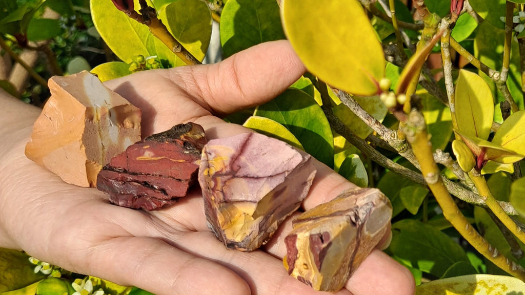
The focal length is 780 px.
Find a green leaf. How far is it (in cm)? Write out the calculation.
Pixel: (425, 247)
Edges: (392, 232), (467, 261)
Size in the image = sqrt((467 - 392)^2 + (261 - 232)^2) = 80 px
Physical size ≈ 2.9 cm
Distance from the camera = focal length * physical size / size in the image = 780 * 2.9 / 80 = 28.3 cm
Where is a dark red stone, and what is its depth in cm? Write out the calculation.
Pixel: (154, 169)
Edges: (110, 195), (204, 139)
Size in the image = sqrt((204 - 110)^2 + (195 - 139)^2) = 109 px
Physical size ≈ 3.7 cm
Distance from the camera = focal length * physical size / size in the image = 780 * 3.7 / 109 = 26.5 cm
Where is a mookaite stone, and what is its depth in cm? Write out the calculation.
Pixel: (252, 187)
Edges: (216, 235), (283, 142)
Size in the image = sqrt((283 - 216)^2 + (235 - 142)^2) = 115 px
Physical size ≈ 3.6 cm
Distance from the camera = focal length * physical size / size in the image = 780 * 3.6 / 115 = 24.4 cm
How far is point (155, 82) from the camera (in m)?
0.297
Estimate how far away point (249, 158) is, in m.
0.250
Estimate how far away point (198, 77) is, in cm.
29.7
